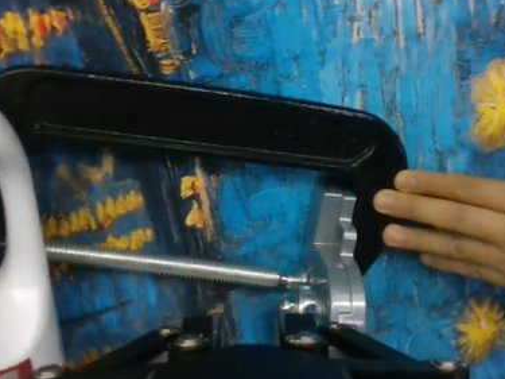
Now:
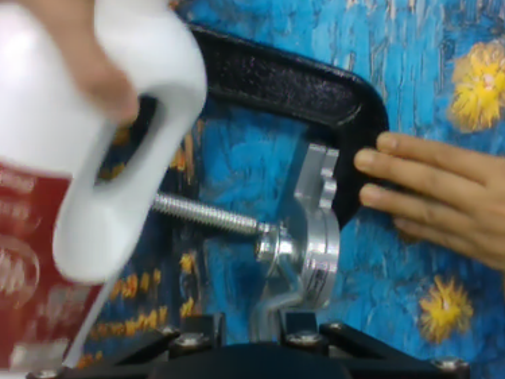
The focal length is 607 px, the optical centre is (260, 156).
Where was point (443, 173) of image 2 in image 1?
[467, 207]
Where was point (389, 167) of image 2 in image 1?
[411, 207]
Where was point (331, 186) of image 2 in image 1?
[351, 234]
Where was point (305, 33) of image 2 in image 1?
[312, 74]
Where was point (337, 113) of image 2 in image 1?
[350, 156]
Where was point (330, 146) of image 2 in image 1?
[347, 190]
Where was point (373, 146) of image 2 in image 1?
[392, 186]
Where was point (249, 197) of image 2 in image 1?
[272, 244]
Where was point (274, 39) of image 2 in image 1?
[280, 86]
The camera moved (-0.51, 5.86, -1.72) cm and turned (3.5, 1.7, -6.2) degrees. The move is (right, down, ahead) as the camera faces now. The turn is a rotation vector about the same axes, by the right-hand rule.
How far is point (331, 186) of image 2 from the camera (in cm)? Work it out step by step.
Match in image 1: (351, 234)
Lens distortion: small
Corrected for the turn = (351, 234) rotated by (-3.5, -1.7, 6.2) degrees = (323, 280)
Shift in y = 280 − 186 = 94 px
Pixels from centre = 280 − 156 = 124 px
Depth = (focal length × move down − pixels from centre × move ahead) / shift = (607 × 5.86 − 124 × (-1.72)) / 94 = (3557.02 − (-213.28)) / 94 = 3770.3 / 94 = 40.1 cm
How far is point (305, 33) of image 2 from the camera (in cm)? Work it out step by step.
Match in image 1: (312, 74)
Lens distortion: small
Corrected for the turn = (312, 74) rotated by (-3.5, -1.7, 6.2) degrees = (300, 117)
Shift in y = 117 − 33 = 84 px
Pixels from centre = 117 − 156 = -39 px
Depth = (focal length × move down − pixels from centre × move ahead) / shift = (607 × 5.86 − (-39) × (-1.72)) / 84 = (3557.02 − 67.08) / 84 = 3489.94 / 84 = 41.5 cm
